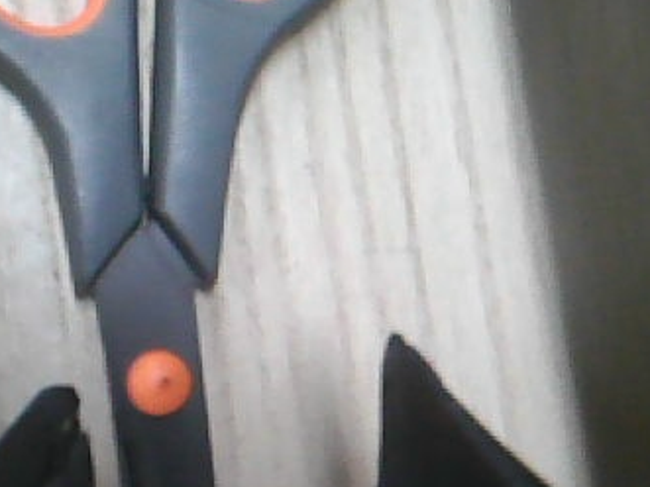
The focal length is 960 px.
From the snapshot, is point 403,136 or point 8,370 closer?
point 8,370

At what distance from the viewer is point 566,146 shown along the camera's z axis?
200mm

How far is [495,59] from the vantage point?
19.5cm

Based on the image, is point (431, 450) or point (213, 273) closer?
point (431, 450)

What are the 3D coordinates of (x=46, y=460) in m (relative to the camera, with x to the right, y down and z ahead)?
(-0.027, 0.021, 0.092)

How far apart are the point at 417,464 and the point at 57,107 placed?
79 millimetres

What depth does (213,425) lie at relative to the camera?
0.530ft

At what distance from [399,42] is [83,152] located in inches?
2.72

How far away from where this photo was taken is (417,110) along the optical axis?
0.610 ft

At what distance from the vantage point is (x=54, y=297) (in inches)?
5.94

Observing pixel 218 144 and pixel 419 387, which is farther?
pixel 218 144

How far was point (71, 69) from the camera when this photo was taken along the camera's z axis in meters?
0.146

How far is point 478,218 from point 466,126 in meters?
0.018

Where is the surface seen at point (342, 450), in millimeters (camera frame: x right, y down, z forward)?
(3, 36, 174)

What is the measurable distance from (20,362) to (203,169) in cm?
4.2

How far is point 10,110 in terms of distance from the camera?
15.0cm

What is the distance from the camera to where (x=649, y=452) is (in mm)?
201

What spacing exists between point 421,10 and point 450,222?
4.1 cm

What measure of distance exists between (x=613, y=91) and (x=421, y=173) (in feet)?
0.162

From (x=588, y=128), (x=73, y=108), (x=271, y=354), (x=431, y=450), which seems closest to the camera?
(x=431, y=450)

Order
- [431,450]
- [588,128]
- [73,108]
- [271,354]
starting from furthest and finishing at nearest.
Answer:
1. [588,128]
2. [271,354]
3. [73,108]
4. [431,450]

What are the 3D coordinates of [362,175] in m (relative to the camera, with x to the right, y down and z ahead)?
(0.007, -0.013, 0.180)

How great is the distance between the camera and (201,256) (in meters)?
0.157
